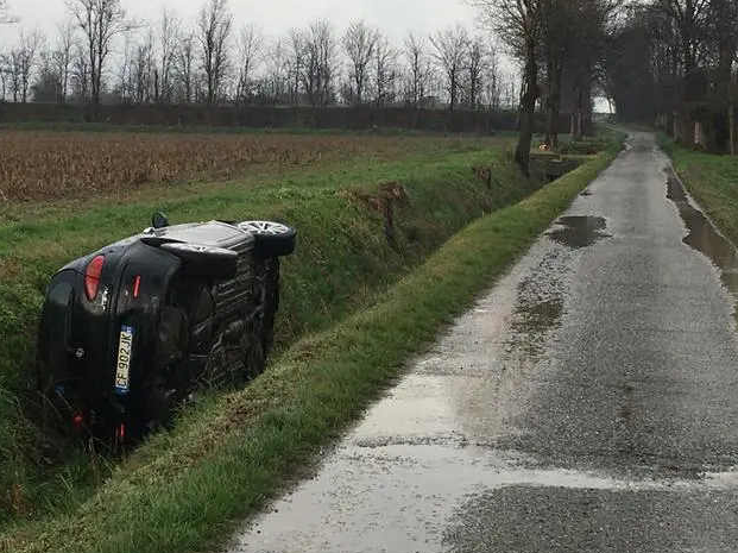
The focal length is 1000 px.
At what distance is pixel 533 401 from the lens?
7907 mm

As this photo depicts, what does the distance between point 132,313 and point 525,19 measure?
116 feet

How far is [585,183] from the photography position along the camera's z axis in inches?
1383

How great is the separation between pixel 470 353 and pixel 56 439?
3.89 m

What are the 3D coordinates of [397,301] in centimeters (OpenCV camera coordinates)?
(34, 30, 1185)

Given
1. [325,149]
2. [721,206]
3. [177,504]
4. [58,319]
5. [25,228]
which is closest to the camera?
[177,504]

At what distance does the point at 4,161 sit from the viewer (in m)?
32.3

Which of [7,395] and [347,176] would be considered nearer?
[7,395]

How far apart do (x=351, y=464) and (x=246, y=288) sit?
315 cm

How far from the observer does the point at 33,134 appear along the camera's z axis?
6732 cm

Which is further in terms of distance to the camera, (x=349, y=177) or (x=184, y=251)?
(x=349, y=177)

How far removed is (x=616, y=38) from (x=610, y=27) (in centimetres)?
261

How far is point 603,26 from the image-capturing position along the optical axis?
57964mm

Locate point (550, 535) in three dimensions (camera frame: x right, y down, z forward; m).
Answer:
(0.95, 1.35, 5.17)

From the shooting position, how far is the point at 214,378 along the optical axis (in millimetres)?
8451

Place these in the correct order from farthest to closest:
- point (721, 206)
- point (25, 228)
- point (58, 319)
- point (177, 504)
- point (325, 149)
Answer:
point (325, 149) → point (721, 206) → point (25, 228) → point (58, 319) → point (177, 504)

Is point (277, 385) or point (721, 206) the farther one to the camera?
point (721, 206)

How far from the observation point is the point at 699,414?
7.59 meters

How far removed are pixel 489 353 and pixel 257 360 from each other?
88.4 inches

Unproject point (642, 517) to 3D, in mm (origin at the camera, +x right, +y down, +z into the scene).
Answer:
(1498, 1322, 5438)

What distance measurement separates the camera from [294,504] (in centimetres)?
554

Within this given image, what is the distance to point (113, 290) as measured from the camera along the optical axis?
7337 millimetres

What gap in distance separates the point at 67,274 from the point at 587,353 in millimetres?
4920
